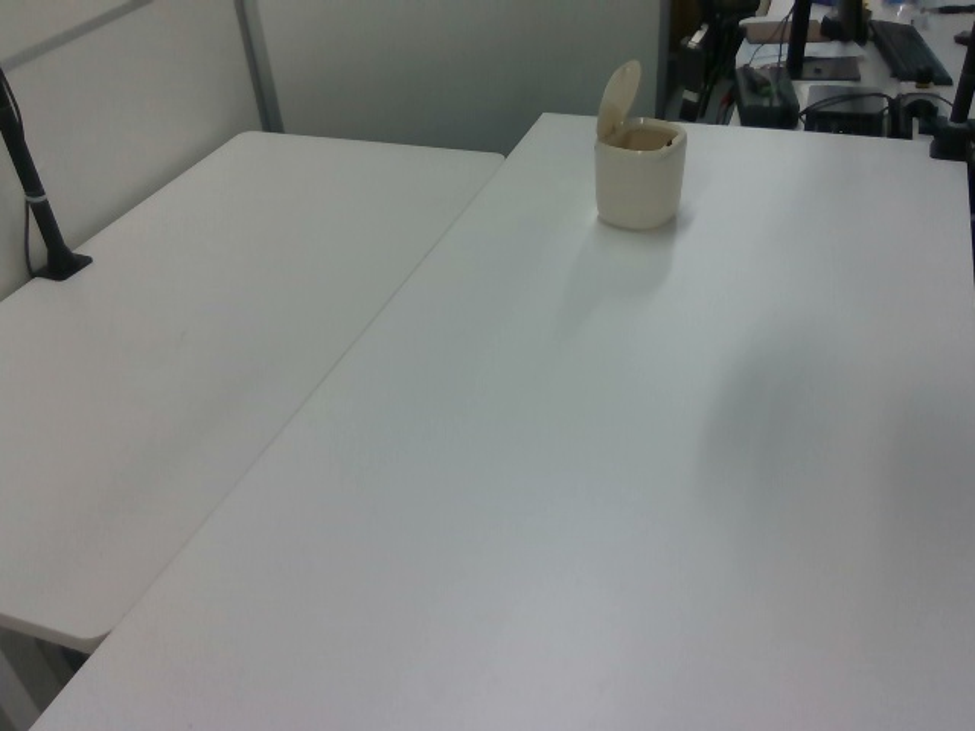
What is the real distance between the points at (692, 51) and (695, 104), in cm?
8.0
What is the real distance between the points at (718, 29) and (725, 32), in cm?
1.3
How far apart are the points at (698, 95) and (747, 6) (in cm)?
10.7
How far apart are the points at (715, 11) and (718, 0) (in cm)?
1.1
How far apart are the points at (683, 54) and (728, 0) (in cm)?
6.8
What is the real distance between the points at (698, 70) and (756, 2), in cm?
8.9
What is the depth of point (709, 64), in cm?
101.9
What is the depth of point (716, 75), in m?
1.053
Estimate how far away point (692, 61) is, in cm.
99.1
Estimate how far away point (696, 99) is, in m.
1.045
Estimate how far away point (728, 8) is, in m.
0.970
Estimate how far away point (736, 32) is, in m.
1.017
